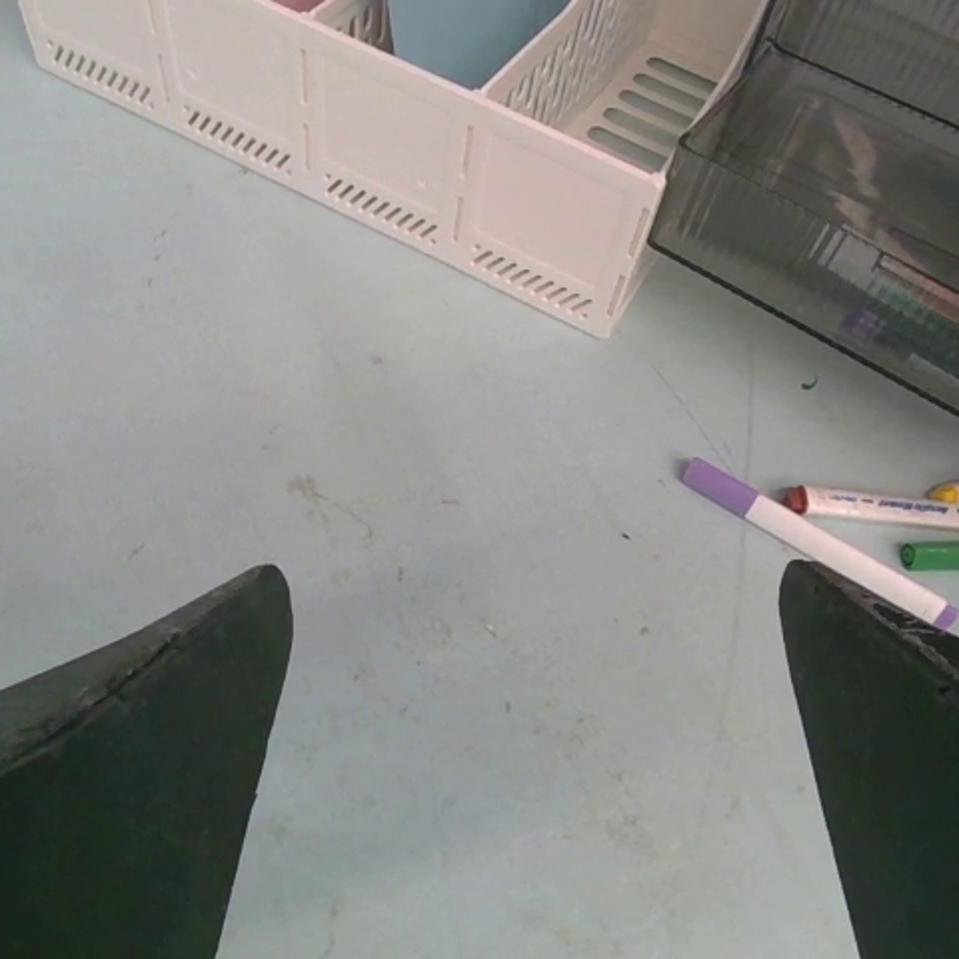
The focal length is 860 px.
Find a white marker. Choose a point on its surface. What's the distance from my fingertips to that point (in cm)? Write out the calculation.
Where the fingertips would meet: at (530, 585), depth ≈ 14.9 cm
White marker: at (708, 480), depth ≈ 35.9 cm
Forward = object depth − fingertip depth = 35.9 − 14.9 = 21.0 cm
Right of the fingertips ≈ 7.2 cm
Down from the fingertips ≈ -1.9 cm
Distance = √(forward² + right² + down²) = √(21.0² + 7.2² + (-1.9)²) = 22.3 cm
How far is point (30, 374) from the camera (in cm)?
33.5
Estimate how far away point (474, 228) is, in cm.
38.7
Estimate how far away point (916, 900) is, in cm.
9.8
